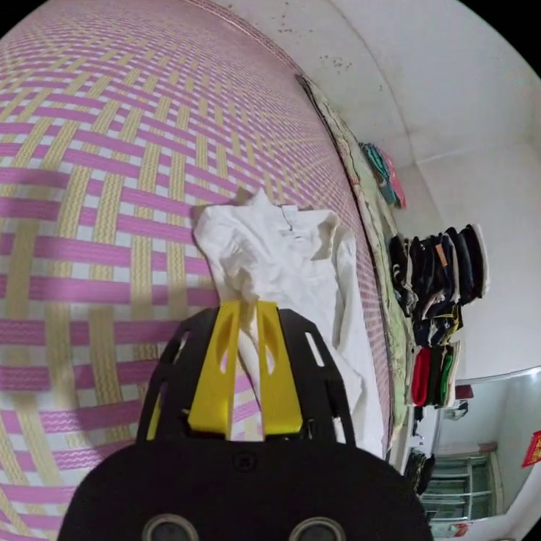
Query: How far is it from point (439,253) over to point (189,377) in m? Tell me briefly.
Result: Estimated: 1.056m.
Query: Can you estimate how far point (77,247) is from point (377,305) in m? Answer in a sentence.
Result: My estimate is 0.801m.
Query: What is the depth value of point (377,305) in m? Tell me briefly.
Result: Close to 0.693m.
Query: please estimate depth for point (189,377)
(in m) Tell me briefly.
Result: Roughly 0.068m from the viewpoint.
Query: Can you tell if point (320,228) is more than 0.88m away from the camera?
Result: No.
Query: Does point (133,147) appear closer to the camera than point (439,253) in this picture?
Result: Yes.
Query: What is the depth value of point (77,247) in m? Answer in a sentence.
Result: It's about 0.101m away.
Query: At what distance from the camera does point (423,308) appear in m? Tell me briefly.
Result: Close to 0.883m.
